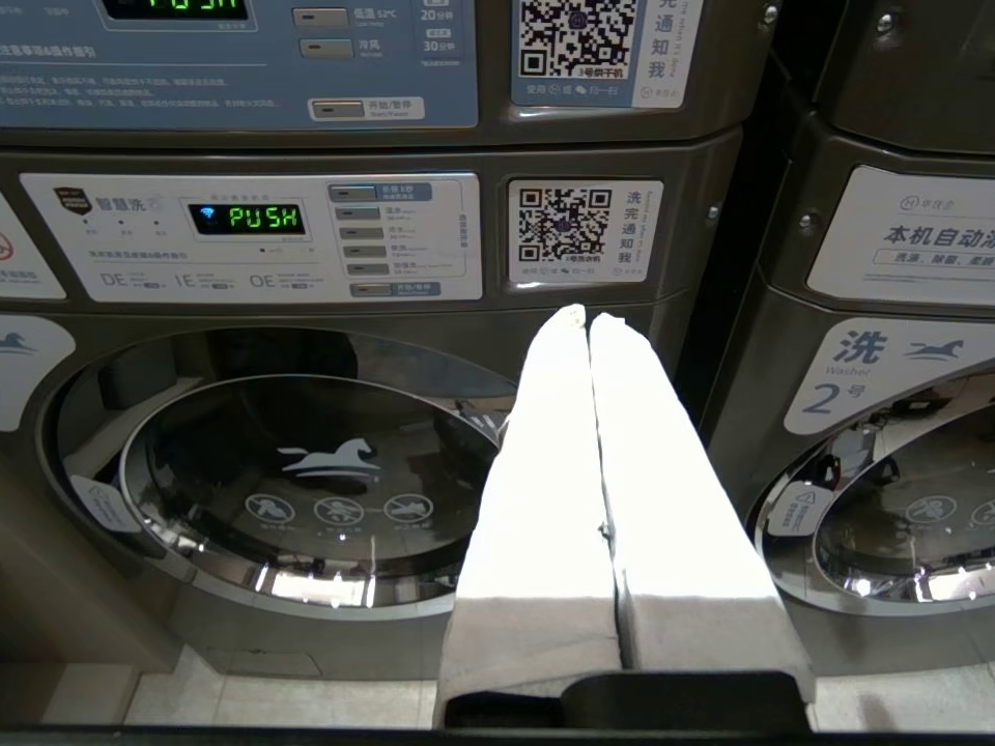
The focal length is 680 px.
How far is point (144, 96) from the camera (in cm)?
37.8
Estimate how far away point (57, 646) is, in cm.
106.9
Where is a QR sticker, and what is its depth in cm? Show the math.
Pixel: (577, 32)
Edge pixels: (518, 39), (633, 39)
Span in pixels = 633 − 518 = 115 px
Real span ≈ 6.3 cm
Distance from the camera = focal length × real span ÷ span in pixels = 680 × 6.3 ÷ 115 = 37.3 cm
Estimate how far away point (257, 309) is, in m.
0.50
